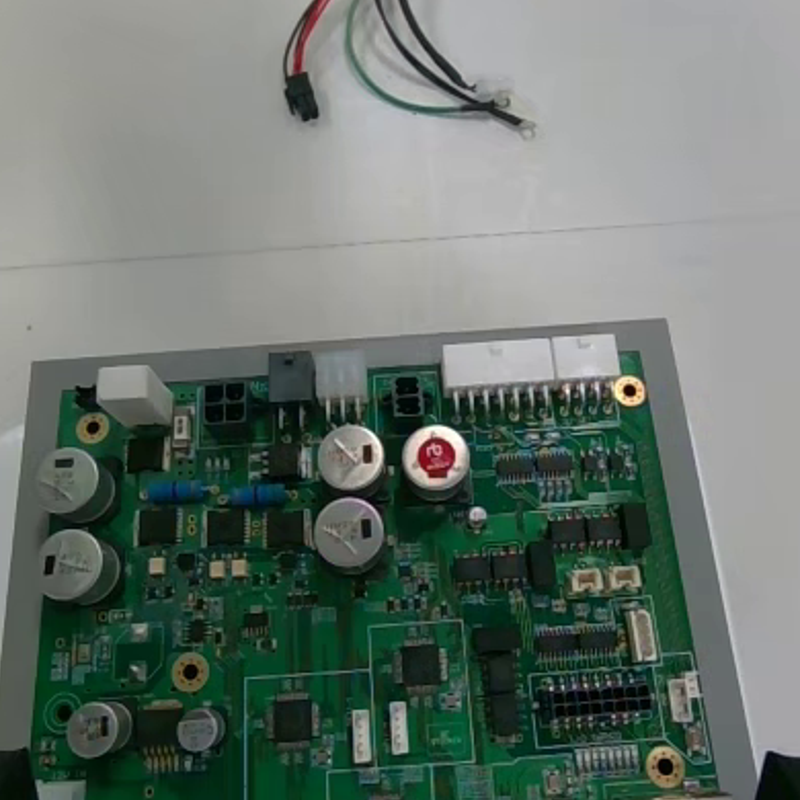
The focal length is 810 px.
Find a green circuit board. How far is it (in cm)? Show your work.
Pixel: (524, 680)
Edges: (37, 666), (688, 622)
Size in the image = √((688 − 37)² + (666 − 622)²) = 652 px
Physical size ≈ 17.4 cm
Depth = focal length × physical size ÷ size in the image = 810 × 17.4 ÷ 652 = 21.6 cm
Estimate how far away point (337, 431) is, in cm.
21.7
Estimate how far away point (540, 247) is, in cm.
41.8
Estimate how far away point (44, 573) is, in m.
0.21
